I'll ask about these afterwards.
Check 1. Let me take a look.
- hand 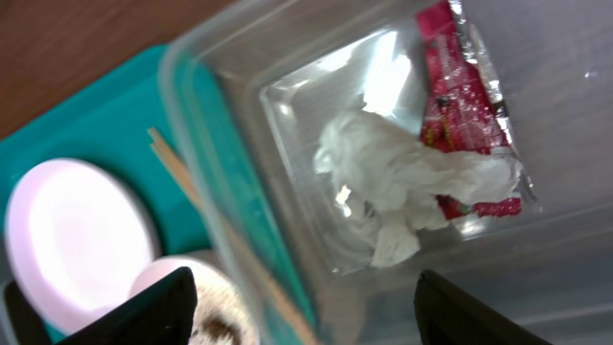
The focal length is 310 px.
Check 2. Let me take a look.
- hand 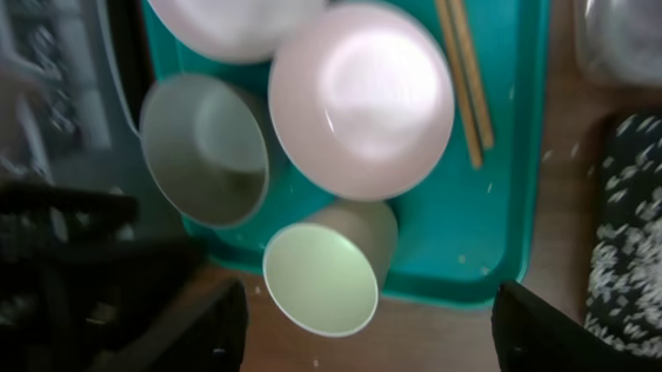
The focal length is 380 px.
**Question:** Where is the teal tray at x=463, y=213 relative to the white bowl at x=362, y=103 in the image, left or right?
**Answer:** Right.

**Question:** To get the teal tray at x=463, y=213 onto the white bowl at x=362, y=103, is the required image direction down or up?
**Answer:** Up.

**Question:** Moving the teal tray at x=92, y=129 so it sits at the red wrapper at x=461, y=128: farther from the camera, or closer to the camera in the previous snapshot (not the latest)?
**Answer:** Closer.

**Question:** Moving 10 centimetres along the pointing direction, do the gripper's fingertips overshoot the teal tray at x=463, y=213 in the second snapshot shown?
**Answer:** No.

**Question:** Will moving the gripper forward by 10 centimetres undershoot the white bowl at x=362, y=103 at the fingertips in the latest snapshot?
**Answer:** Yes.

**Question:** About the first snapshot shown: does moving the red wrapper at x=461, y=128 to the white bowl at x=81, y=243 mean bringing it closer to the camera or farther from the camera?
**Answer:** Farther.

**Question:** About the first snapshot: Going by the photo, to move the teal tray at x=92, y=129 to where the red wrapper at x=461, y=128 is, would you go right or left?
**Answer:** Right.

